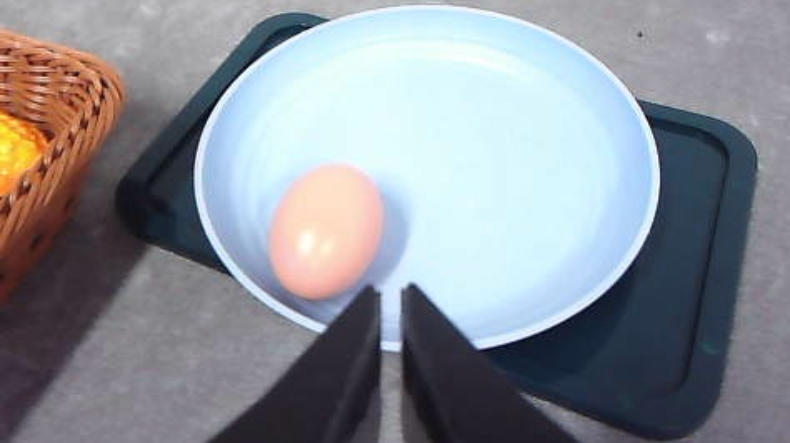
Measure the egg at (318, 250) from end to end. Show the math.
Actual size ≈ 5.6 cm
Edge pixels: (303, 297), (348, 164)
Apparent size = sqrt((348 - 303)^2 + (297 - 164)^2) = 140 px
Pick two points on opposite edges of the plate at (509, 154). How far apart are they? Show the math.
Actual size ≈ 19.5 cm
Edge pixels: (194, 181), (657, 172)
Apparent size = sqrt((657 - 194)^2 + (181 - 172)^2) = 463 px
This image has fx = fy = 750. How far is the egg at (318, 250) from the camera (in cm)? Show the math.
Depth = focal length * actual size / apparent size = 750 * 5.6 / 140 = 30.0 cm
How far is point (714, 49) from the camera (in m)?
0.414
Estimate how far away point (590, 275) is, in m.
0.293
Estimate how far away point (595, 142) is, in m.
0.348
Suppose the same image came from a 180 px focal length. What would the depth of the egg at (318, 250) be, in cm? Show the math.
Depth = focal length * actual size / apparent size = 180 * 5.6 / 140 = 7.2 cm
